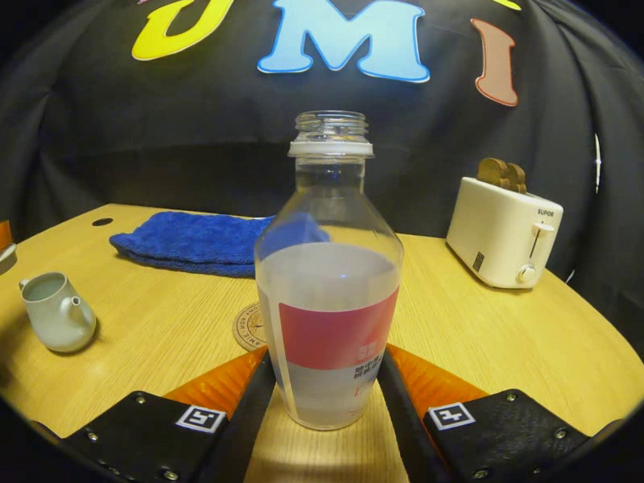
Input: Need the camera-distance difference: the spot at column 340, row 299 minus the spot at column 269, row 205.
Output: -0.474 meters.
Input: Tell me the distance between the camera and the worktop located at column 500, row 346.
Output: 0.197 meters.
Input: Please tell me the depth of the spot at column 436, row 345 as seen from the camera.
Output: 0.209 meters.
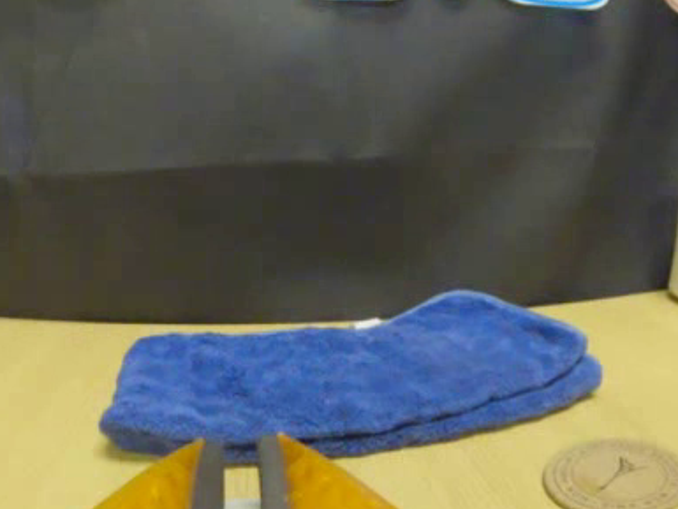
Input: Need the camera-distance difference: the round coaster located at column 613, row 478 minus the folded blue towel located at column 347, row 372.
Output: -0.118 meters.
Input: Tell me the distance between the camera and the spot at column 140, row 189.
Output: 0.569 meters.
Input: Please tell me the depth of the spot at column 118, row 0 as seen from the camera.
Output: 0.516 meters.
